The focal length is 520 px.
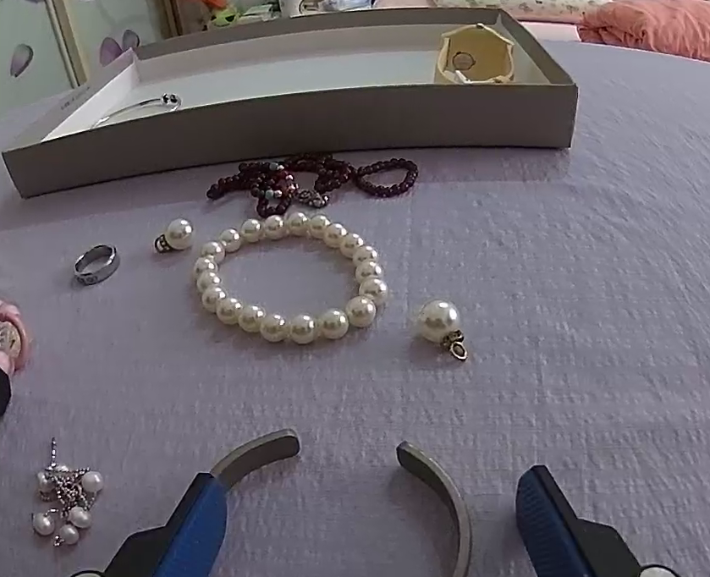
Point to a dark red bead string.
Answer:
[315, 177]

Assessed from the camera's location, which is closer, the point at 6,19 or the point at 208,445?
the point at 208,445

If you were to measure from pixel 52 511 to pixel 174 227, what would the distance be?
0.390 feet

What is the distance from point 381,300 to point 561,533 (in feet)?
0.327

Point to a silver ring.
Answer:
[95, 263]

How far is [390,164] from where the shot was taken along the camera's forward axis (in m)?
0.233

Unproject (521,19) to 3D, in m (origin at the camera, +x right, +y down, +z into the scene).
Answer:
(0.548, -0.924, 1.540)

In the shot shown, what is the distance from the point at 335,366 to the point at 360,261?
1.78 inches

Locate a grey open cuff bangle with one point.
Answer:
(340, 557)

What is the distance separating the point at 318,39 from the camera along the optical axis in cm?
39.3

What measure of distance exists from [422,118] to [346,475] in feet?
0.559

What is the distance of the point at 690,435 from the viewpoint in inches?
4.67

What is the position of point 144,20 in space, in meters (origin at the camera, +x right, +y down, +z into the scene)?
(-0.812, -1.055, 1.718)

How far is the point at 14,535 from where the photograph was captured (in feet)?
0.377

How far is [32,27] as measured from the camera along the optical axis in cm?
111.1

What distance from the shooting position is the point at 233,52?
15.83 inches

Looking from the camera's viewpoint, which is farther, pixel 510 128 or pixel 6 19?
pixel 6 19

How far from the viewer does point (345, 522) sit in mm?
115

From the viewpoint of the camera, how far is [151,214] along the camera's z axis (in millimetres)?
232

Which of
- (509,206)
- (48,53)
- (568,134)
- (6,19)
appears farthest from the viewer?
(48,53)

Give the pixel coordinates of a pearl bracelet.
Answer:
(289, 278)
